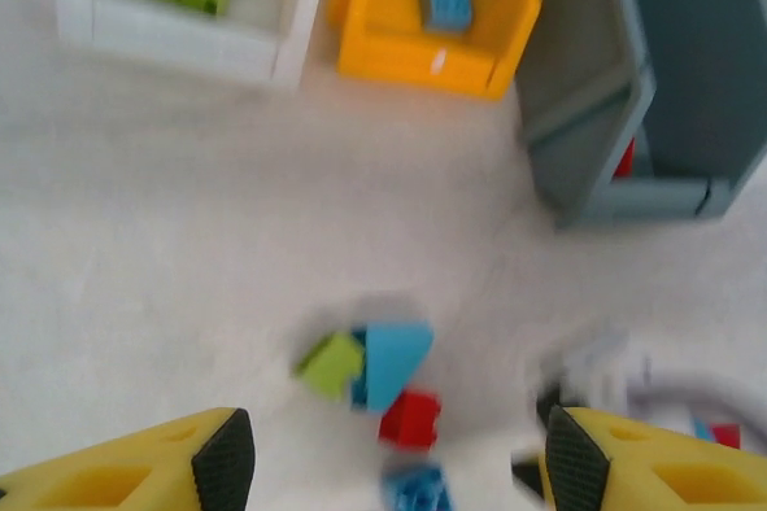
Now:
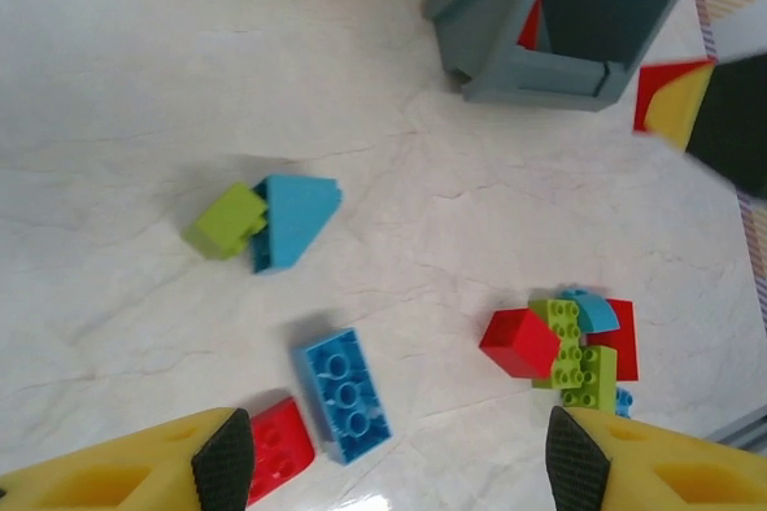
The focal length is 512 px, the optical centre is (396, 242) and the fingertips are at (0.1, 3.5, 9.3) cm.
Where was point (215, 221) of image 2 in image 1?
[319, 370]
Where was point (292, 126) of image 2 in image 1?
[390, 263]
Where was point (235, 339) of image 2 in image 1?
[331, 470]
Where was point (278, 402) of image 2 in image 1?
out of view
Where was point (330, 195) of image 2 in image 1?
[422, 338]
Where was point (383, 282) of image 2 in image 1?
[471, 409]
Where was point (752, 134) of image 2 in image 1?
out of view
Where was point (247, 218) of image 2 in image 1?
[346, 364]
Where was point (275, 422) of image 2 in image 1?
out of view
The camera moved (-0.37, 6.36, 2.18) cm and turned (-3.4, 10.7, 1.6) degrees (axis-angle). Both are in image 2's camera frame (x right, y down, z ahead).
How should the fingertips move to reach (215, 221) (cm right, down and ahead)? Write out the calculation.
Match in image 1: (319, 370)
Lens distortion: small
Corrected for the turn = (319, 370) rotated by (3.4, -10.7, -1.6) degrees = (222, 347)
Disparity in y = 347 − 221 = 126 px
Pixels from centre = 347 − 242 = 105 px
Depth = (focal length × move down − pixels from centre × move ahead) ÷ disparity = (512 × 6.36 − 105 × 2.18) ÷ 126 = (3256.32 − 228.9) ÷ 126 = 3027.42 ÷ 126 = 24.0 cm
Right of the camera = (x − centre x) × depth ÷ focal length = (215 − 396) × 24.0 ÷ 512 = -8.5 cm
Down from the camera = (y − centre y) × depth ÷ focal length = (221 − 242) × 24.0 ÷ 512 = -1.0 cm
From the fingertips = (right, down, depth) − fingertips = (-8.5, -1.0, 24.0) − (0.1, 3.5, 9.3) = (-8.6, -4.5, 14.7) cm
Between the fingers? no
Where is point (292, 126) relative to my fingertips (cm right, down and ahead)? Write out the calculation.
Match in image 1: (390, 263)
Lens distortion: small
Corrected for the turn = (390, 263) rotated by (3.4, -10.7, -1.6) degrees = (293, 234)
Disparity in y = 234 − 126 = 108 px
Pixels from centre = 234 − 242 = -8 px
Depth = (focal length × move down − pixels from centre × move ahead) ÷ disparity = (512 × 6.36 − (-8) × 2.18) ÷ 108 = (3256.32 − (-17.44)) ÷ 108 = 3273.76 ÷ 108 = 30.3 cm
Right of the camera = (x − centre x) × depth ÷ focal length = (292 − 396) × 30.3 ÷ 512 = -6.2 cm
Down from the camera = (y − centre y) × depth ÷ focal length = (126 − 242) × 30.3 ÷ 512 = -6.9 cm
From the fingertips = (right, down, depth) − fingertips = (-6.2, -6.9, 30.3) − (0.1, 3.5, 9.3) = (-6.3, -10.4, 21.0) cm
Between the fingers? no
